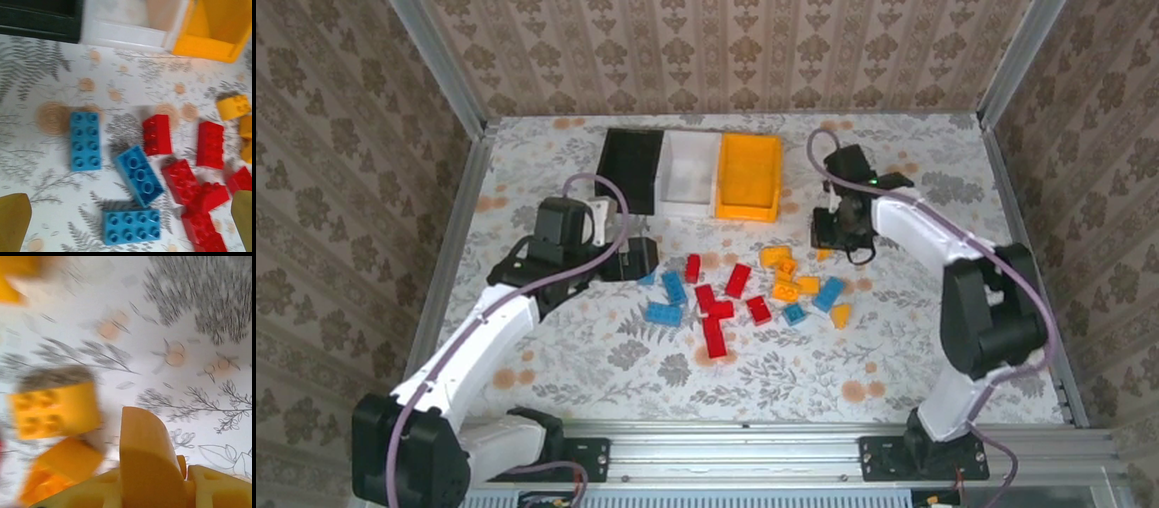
Given the spot at column 29, row 402 and the orange brick at column 233, row 497, the farther one from the lens is the spot at column 29, row 402.
Given the spot at column 149, row 259 and the spot at column 227, row 484, the farther one from the lens is the spot at column 149, row 259.
Looking through the camera, the spot at column 133, row 308 is about 15.3 centimetres away.
The distance between the lens and the spot at column 190, row 426 is 15.3 centimetres.
